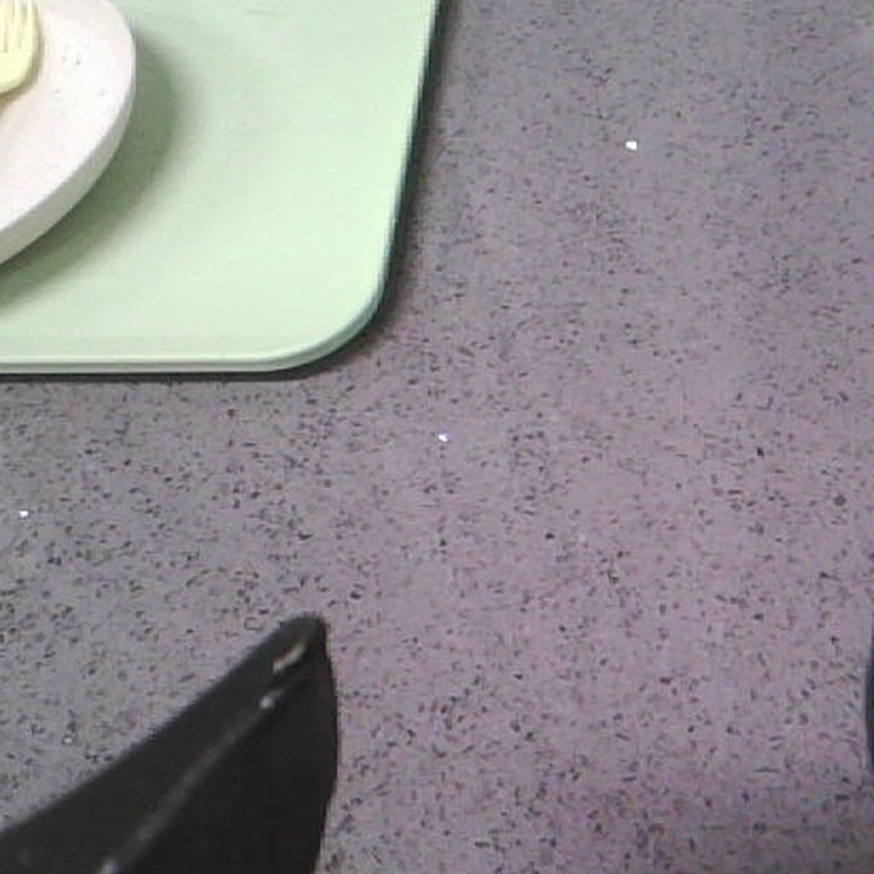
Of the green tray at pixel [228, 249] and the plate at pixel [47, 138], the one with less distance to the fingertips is the green tray.
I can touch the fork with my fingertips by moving 24.4 cm left, 4.8 cm up and 34.3 cm forward.
